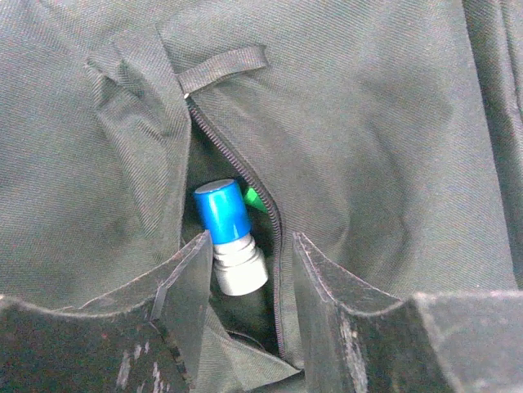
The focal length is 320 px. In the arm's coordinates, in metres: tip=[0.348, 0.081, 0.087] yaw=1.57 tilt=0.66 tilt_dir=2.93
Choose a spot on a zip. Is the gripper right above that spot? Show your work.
Zip: at (246, 172)
Going straight down, the gripper lands at: (246, 225)
Gap right in the picture ≈ 0.001 m
Gap up in the picture ≈ 0.029 m
Picture right, in the arm's axes = (cos(yaw), sin(yaw)) = (cos(1.57), sin(1.57)) = (0.001, 1.000)
Picture up, in the arm's axes = (-sin(yaw), cos(yaw)) = (-1.000, 0.001)
Move = gap right × picture right + gap up × picture up = 0.001 × (0.001, 1.000) + 0.029 × (-1.000, 0.001) = (-0.029, 0.001) m
New position = tip + move = (0.348, 0.081) + (-0.029, 0.001) = (0.319, 0.082) m
Distance to move = √((-0.029)² + 0.001²) = 0.029 m
Lined up (within 0.02 m)? 0.029 ≥ 0.02, so no
